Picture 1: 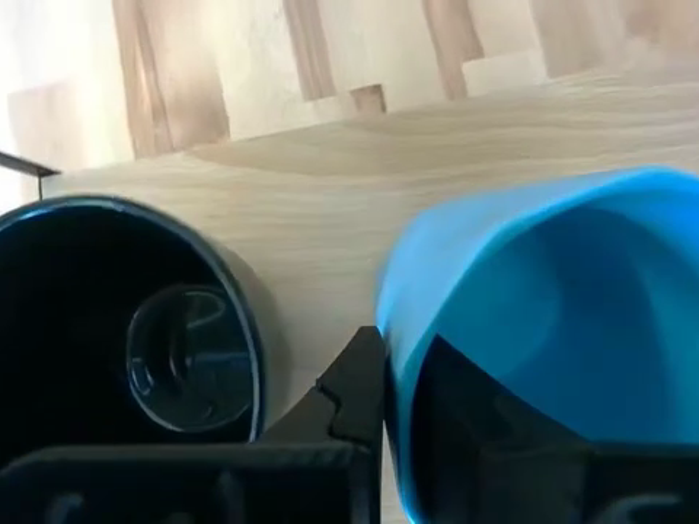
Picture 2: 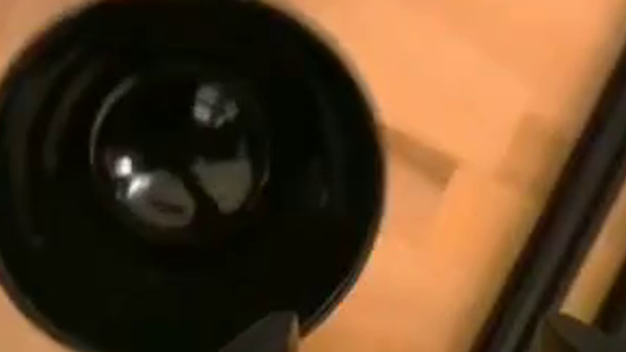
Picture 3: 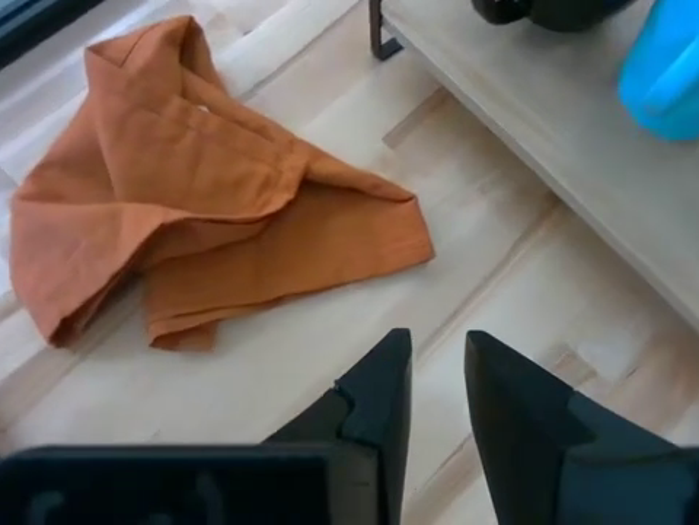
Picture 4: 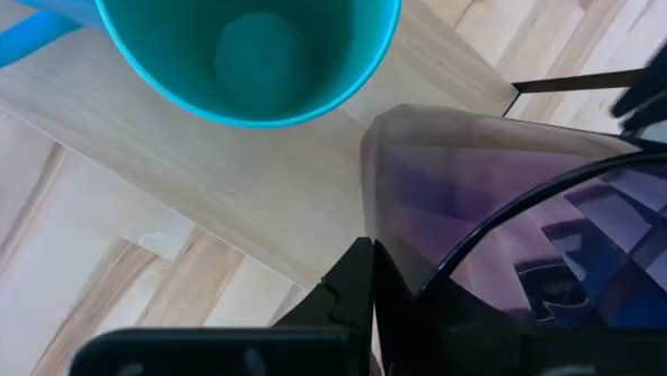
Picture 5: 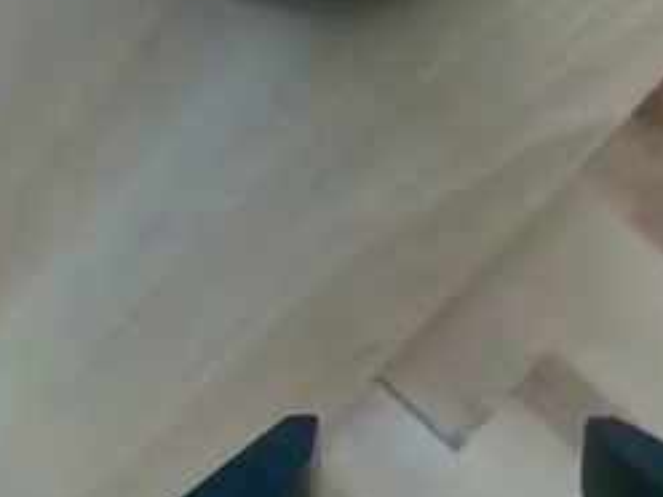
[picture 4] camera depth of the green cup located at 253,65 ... 216 mm
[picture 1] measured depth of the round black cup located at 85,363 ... 191 mm
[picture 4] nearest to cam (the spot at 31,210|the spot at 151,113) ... The spot at 151,113
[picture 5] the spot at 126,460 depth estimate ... 241 mm
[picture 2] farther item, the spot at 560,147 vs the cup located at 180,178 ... The spot at 560,147
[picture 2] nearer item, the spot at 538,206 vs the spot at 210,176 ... The spot at 210,176
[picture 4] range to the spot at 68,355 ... 273 mm
